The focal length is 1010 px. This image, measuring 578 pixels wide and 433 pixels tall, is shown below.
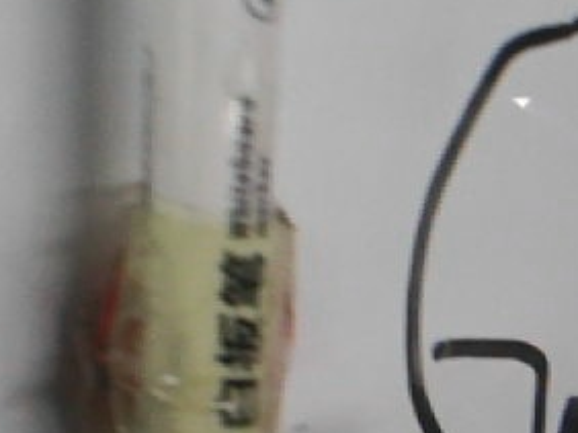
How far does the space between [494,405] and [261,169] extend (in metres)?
0.091

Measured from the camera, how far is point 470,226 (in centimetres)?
17.1

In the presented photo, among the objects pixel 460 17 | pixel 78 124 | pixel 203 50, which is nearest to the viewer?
pixel 203 50

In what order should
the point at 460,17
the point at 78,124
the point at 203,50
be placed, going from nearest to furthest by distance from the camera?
1. the point at 203,50
2. the point at 78,124
3. the point at 460,17

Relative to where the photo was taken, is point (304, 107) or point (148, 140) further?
point (304, 107)

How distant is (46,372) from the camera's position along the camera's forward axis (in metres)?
0.136

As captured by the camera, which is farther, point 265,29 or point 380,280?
point 380,280

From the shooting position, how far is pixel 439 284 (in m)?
0.170

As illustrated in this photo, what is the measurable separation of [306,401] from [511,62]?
63 millimetres

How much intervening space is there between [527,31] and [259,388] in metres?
0.080

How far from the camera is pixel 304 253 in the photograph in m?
0.154

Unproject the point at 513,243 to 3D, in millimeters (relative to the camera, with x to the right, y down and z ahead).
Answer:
(38, 4, 177)

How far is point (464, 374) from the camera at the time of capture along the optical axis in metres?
0.179

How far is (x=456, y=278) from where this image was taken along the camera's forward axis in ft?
0.564

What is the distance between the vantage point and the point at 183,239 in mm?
111

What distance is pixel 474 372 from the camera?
7.07 inches

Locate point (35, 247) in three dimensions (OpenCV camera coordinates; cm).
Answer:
(-3.3, 0.4, 13.0)

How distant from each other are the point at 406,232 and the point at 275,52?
61 mm

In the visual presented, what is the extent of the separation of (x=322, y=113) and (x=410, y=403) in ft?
0.179

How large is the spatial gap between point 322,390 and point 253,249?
5.6 centimetres

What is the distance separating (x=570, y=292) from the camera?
18.7 centimetres

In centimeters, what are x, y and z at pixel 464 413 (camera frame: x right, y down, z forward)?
(3.0, 3.4, 18.1)

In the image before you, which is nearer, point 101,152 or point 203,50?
point 203,50
